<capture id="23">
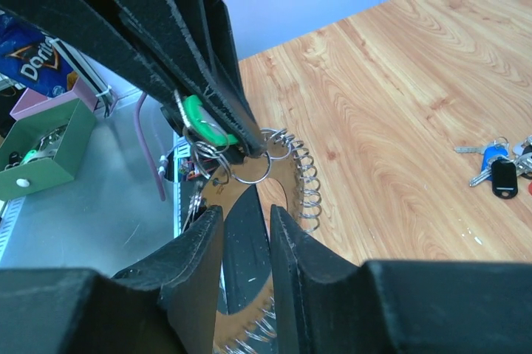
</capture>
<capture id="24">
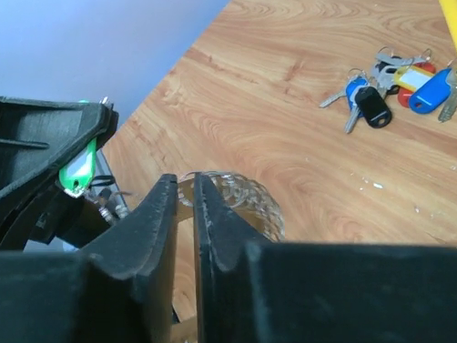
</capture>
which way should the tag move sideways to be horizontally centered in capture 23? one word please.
left

